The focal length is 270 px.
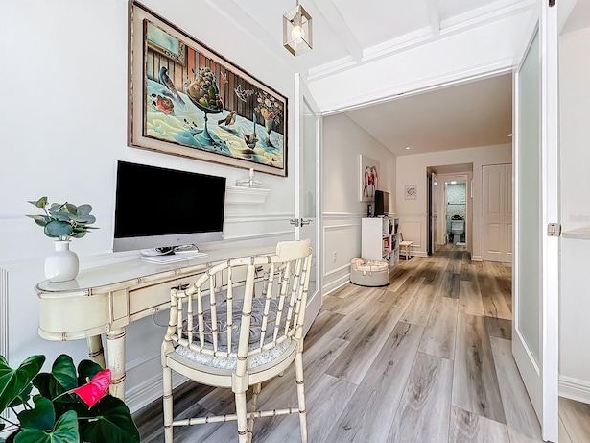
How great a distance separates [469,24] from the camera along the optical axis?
206cm

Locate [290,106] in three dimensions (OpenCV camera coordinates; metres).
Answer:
(-0.04, -1.13, 2.59)

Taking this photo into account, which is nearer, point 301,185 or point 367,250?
point 301,185

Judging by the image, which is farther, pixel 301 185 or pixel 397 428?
pixel 301 185

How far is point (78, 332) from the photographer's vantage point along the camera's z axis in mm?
880

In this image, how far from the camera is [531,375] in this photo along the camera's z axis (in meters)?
1.45

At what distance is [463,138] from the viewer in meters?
5.07

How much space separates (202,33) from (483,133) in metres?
4.96

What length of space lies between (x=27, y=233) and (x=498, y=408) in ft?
7.90

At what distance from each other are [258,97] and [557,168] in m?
1.96

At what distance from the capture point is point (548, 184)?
1.17 m

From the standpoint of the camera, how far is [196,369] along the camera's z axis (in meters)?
1.05

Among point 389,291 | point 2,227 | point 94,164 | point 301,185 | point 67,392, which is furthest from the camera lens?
point 389,291

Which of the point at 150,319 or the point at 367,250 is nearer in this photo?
the point at 150,319

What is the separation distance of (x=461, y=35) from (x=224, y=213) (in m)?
2.39

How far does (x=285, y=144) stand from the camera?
2478 mm

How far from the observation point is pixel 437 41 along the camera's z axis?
2.23m

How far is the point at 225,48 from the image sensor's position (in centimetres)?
195

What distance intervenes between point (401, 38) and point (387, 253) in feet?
11.4

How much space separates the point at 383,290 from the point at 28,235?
139 inches

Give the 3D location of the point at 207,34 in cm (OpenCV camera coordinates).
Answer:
(-60, -129, 181)

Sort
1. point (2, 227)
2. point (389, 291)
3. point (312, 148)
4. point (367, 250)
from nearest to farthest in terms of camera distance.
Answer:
1. point (2, 227)
2. point (312, 148)
3. point (389, 291)
4. point (367, 250)

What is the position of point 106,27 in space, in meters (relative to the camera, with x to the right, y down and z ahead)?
(-0.93, -0.96, 1.31)
